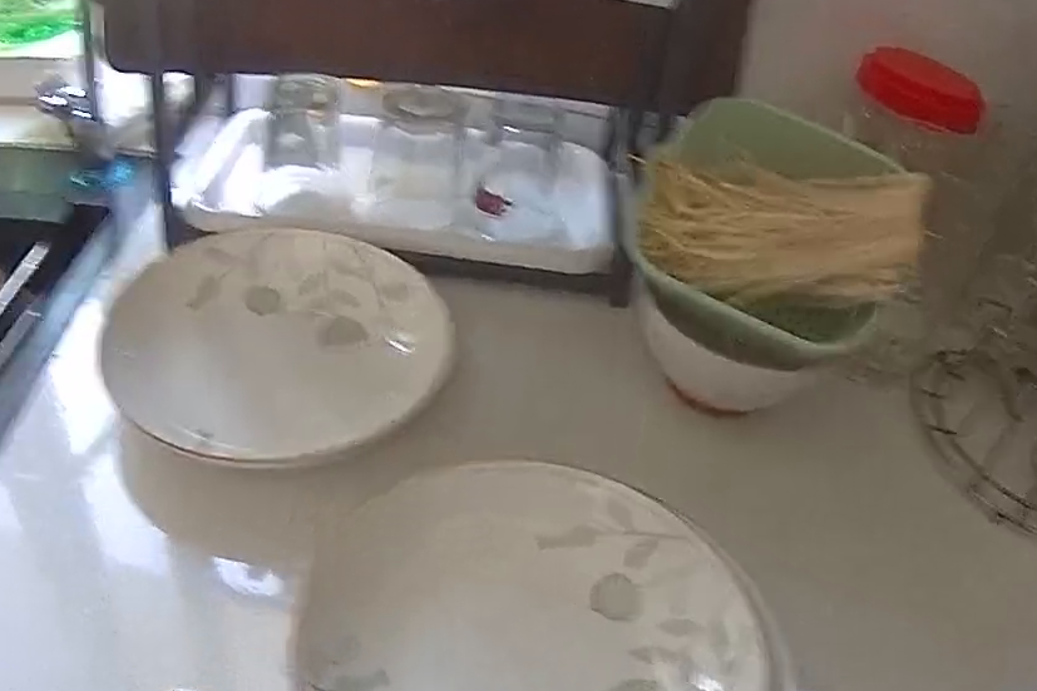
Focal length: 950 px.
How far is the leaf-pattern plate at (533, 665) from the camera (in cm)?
37.5
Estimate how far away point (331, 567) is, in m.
0.376
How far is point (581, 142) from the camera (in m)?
0.662
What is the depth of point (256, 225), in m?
0.548
